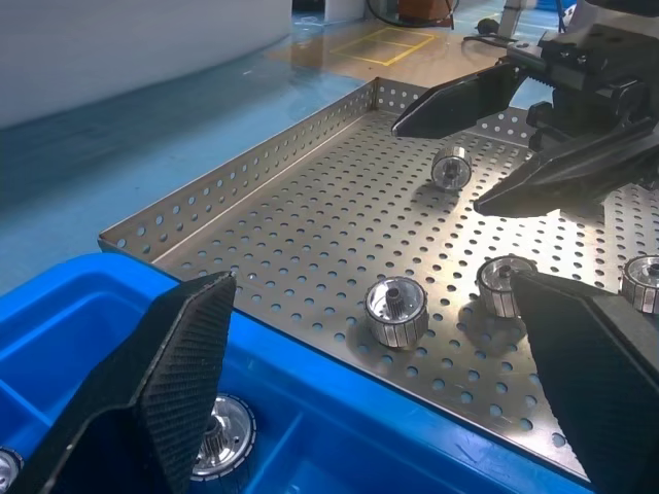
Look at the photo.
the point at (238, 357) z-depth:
15.2 cm
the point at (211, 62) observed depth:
62.8 cm
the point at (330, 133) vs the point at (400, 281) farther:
the point at (330, 133)
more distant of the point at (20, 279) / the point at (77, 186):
the point at (77, 186)
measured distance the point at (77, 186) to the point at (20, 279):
11.7 cm
